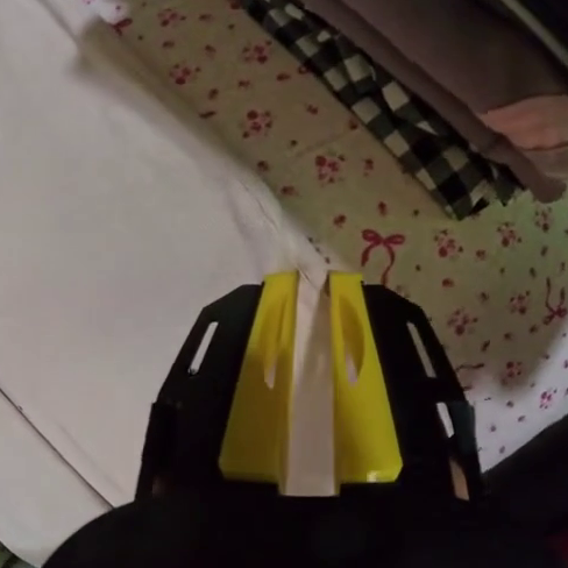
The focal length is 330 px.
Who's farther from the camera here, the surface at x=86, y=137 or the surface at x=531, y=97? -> The surface at x=86, y=137 is farther.
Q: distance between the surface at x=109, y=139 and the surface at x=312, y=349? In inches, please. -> It's about 9.1 inches.
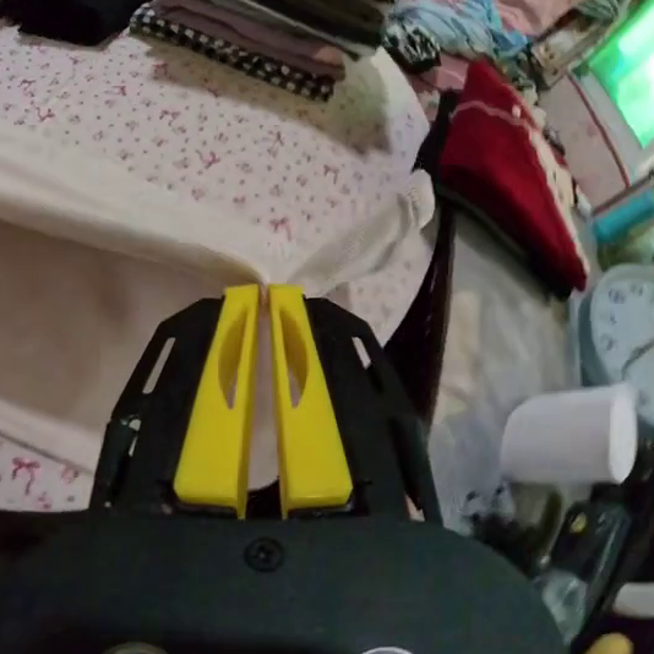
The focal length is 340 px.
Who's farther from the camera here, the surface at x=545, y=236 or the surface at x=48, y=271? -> The surface at x=545, y=236 is farther.
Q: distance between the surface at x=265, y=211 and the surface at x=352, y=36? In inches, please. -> It's about 15.7 inches.
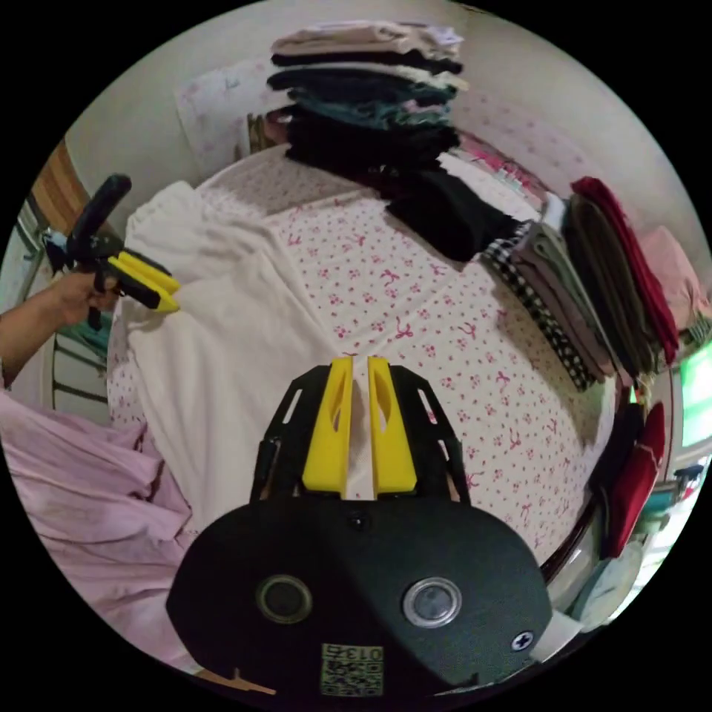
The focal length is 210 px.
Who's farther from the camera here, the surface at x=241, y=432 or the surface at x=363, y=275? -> The surface at x=363, y=275 is farther.
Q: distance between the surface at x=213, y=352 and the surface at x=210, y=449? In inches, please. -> It's about 6.2 inches.
